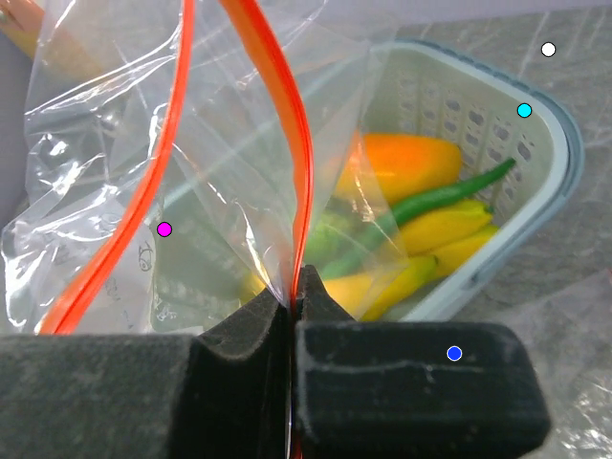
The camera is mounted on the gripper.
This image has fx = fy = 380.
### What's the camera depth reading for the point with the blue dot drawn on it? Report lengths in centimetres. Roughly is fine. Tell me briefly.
3 cm.

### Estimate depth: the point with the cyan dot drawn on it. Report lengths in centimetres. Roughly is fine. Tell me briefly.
Depth: 24 cm.

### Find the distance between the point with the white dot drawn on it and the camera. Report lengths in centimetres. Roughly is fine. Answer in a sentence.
The camera is 47 cm from the point with the white dot drawn on it.

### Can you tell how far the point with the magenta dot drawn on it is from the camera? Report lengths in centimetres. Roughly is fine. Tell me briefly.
Approximately 30 cm.

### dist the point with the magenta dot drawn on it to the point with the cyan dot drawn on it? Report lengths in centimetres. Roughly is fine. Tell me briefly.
Estimated: 27 cm.

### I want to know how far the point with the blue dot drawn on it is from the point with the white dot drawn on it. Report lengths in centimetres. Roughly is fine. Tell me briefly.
About 57 cm.

